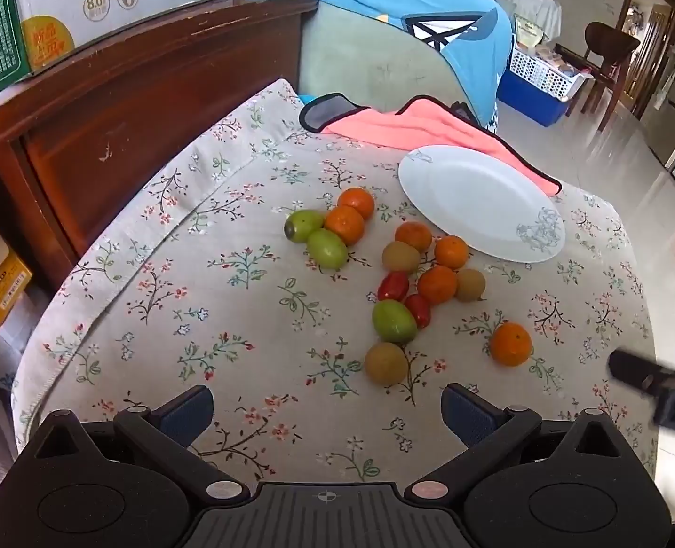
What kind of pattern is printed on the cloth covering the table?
It has small sprigs of flowers and leaves scattered over a pale background.

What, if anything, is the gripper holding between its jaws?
Nothing, the jaws are empty

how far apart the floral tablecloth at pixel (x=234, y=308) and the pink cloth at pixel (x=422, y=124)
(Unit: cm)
Approx. 34.1 cm.

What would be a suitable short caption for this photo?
Assorted fruit on a table beside a plate

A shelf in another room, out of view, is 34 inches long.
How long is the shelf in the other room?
34 inches

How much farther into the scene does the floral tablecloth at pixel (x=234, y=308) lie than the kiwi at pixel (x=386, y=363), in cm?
Approx. 3.6 cm.

